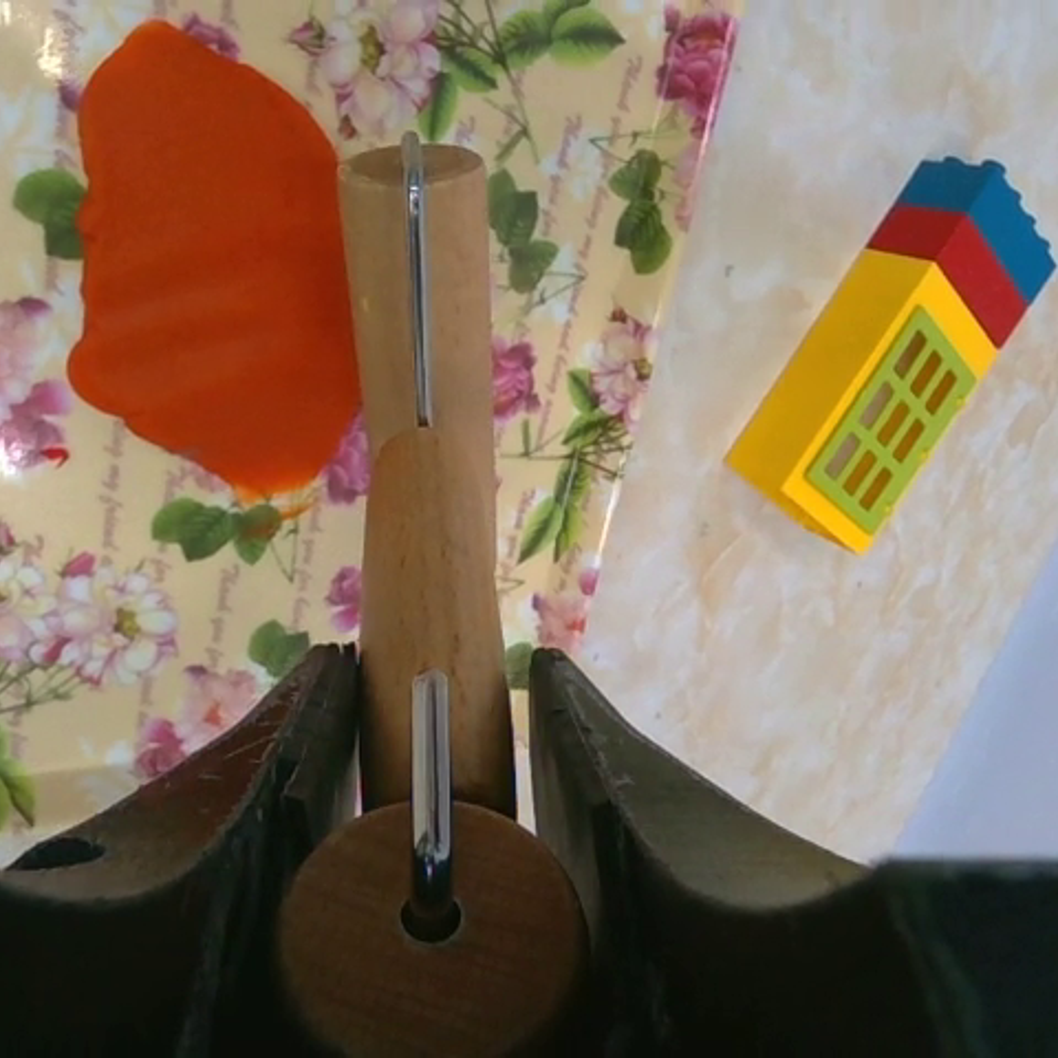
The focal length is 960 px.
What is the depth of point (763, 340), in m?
0.35
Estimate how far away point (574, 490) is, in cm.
32.9
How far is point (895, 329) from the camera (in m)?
0.34
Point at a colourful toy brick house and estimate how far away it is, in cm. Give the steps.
Pixel: (951, 270)
Endpoints: (789, 513), (1008, 185)
Apparent size = √((1008 - 789)² + (513 - 185)²) = 394 px
Real size ≈ 14.0 cm
Distance = focal length · real size / apparent size = 960 · 14.0 / 394 = 34.1 cm
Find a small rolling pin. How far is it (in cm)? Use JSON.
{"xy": [411, 232], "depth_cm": 18.4}
